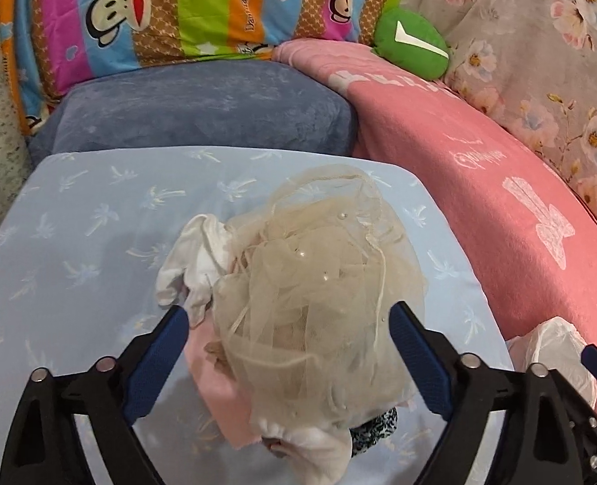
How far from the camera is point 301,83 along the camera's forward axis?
64.8 cm

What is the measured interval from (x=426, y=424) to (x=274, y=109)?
60.0 cm

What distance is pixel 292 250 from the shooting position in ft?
0.480

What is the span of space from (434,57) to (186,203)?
45.00 inches

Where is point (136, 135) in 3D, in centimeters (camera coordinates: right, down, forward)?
(-28.3, -18.5, 38.9)

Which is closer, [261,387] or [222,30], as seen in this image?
[261,387]

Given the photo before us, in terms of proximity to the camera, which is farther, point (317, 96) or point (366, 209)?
point (317, 96)

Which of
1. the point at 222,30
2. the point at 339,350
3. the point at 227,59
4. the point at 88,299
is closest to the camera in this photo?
the point at 339,350

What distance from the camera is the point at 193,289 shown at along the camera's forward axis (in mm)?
199

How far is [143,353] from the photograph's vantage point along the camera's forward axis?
0.236 feet

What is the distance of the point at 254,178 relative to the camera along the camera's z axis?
0.341 m

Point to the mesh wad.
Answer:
(310, 278)

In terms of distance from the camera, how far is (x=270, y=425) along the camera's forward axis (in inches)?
5.10

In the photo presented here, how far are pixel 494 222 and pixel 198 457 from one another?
518 mm

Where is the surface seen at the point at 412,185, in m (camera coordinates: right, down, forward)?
(0.188, -0.092, 0.416)

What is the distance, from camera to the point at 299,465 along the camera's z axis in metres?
0.128

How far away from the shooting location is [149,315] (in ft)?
0.679

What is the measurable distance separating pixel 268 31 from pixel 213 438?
0.987 meters
